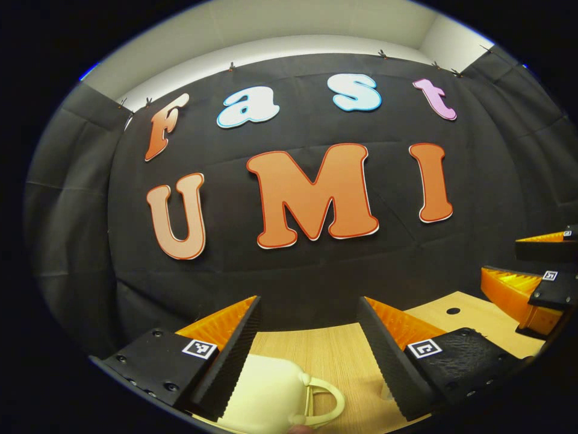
Question: In this photo, does the wooden table at [335, 355] lie less than 20 centimeters from the point the shot was taken from? Yes or no?
Answer: No

Question: Find the distance between the surface at [453, 166] and the camera. A rough figure will do.
Answer: 55 centimeters

Question: How far back from the lens is the surface at [469, 214]? A rough figure will do.
Answer: 55 centimeters

Question: From the viewpoint of this shot, is the surface at [388, 258] under 29 centimeters away? Yes or no?
Answer: No

Question: depth of the surface at [159, 287]
A rough figure will do.
Answer: 67 centimeters

Question: the camera and the surface at [432, 296] more than 22 centimeters apart? Yes or no?
Answer: Yes

